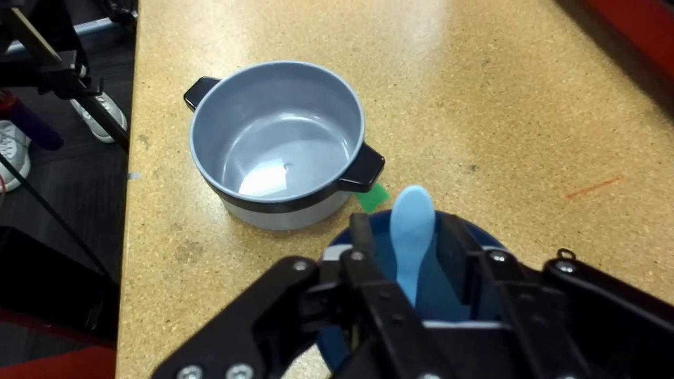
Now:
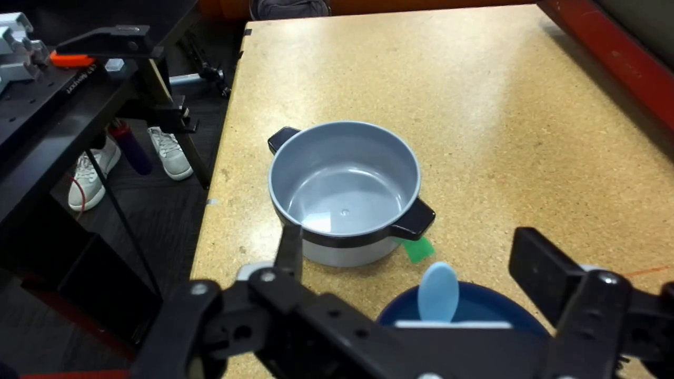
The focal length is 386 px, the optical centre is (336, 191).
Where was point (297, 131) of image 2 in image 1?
[217, 81]
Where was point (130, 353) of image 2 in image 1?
[89, 339]
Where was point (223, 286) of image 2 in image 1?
[162, 271]
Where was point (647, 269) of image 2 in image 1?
[599, 183]
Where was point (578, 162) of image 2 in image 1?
[527, 78]
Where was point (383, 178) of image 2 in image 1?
[324, 122]
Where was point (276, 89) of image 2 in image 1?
[189, 30]
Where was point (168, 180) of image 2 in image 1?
[98, 145]
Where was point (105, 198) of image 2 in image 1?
[31, 174]
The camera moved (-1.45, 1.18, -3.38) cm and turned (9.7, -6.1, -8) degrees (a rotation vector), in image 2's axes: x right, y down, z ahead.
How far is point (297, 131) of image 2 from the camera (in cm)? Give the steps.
In image 1: (217, 81)
Lens distortion: small
Corrected for the turn = (217, 81) rotated by (-9.7, 6.1, 8) degrees = (275, 139)
Parallax in x = 275 - 297 = -22 px
Pixels from centre = 275 - 336 = -61 px
Depth = (focal length · move right - pixels from centre · move ahead) / parallax = (386 · (-1.45) - (-61) · (-3.38)) / (-22) = (-559.7 - 206.18) / (-22) = -765.88 / (-22) = 34.8 cm
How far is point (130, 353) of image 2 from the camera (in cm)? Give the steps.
In image 1: (89, 339)
Lens distortion: small
Corrected for the turn = (89, 339) rotated by (-9.7, 6.1, 8) degrees = (106, 372)
Parallax in x = 106 - 130 = -24 px
Pixels from centre = 106 - 336 = -230 px
Depth = (focal length · move right - pixels from centre · move ahead) / parallax = (386 · (-1.45) - (-230) · (-3.38)) / (-24) = (-559.7 - 777.4) / (-24) = -1337.1 / (-24) = 55.7 cm
